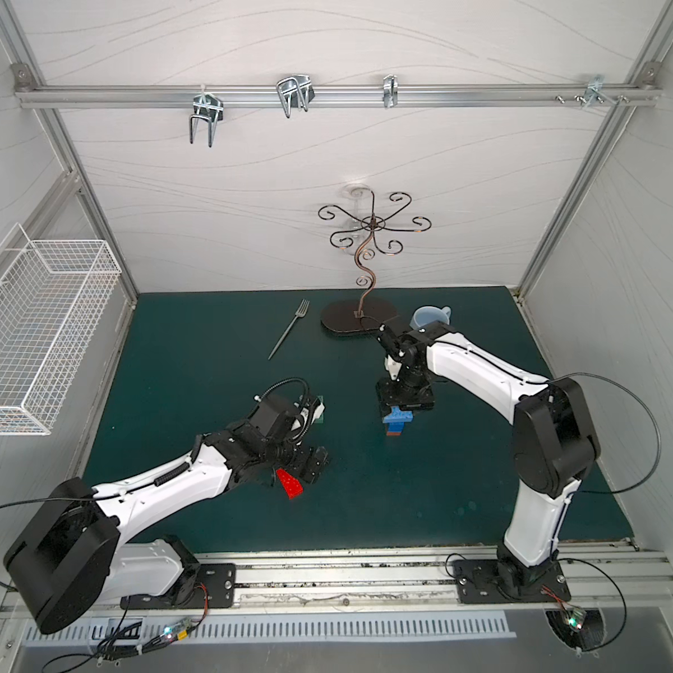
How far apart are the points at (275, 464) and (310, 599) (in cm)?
26.3
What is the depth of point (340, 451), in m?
0.920
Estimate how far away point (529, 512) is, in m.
0.591
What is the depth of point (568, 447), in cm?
51.4
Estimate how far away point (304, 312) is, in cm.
118.8
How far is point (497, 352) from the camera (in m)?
1.105
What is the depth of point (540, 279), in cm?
120.8
